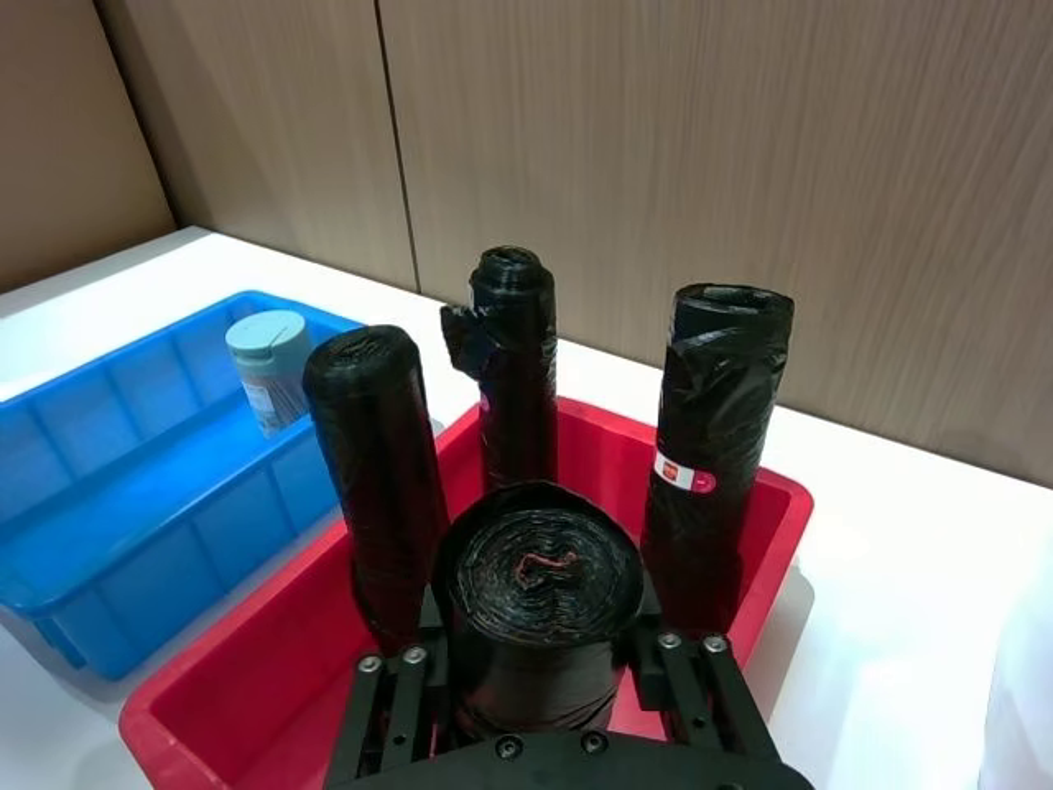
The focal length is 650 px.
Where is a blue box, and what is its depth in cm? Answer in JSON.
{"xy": [148, 494], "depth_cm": 41.4}
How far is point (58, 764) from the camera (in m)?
0.279
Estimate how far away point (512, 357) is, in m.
0.297
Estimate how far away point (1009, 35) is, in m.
0.299
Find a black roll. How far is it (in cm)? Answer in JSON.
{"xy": [364, 382], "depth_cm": 21.7}
